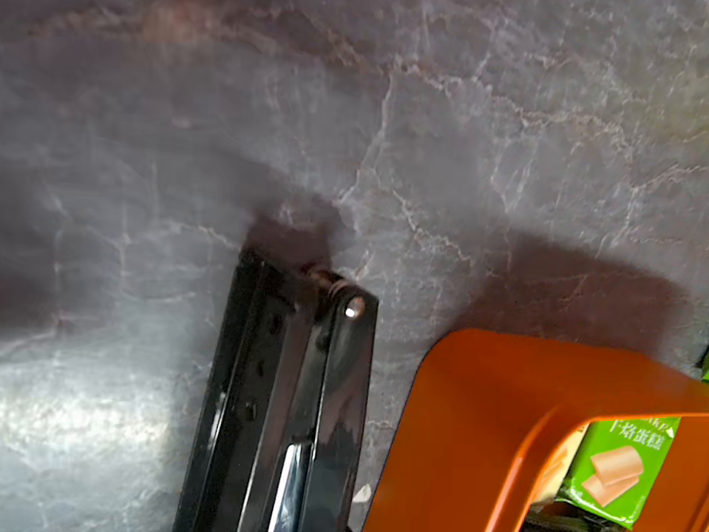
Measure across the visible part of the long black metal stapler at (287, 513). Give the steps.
True size ≈ 5.7 cm
Edges: (182, 490), (353, 529)
Apparent size = sqrt((353 - 182)^2 + (529 - 490)^2) = 175 px
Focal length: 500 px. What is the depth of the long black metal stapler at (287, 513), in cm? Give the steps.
Distance = focal length * true size / apparent size = 500 * 5.7 / 175 = 16.3 cm
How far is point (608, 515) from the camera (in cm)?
25.9
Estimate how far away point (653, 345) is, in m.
0.29
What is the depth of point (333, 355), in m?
0.14
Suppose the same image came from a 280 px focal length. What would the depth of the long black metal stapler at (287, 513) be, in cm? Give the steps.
Distance = focal length * true size / apparent size = 280 * 5.7 / 175 = 9.1 cm
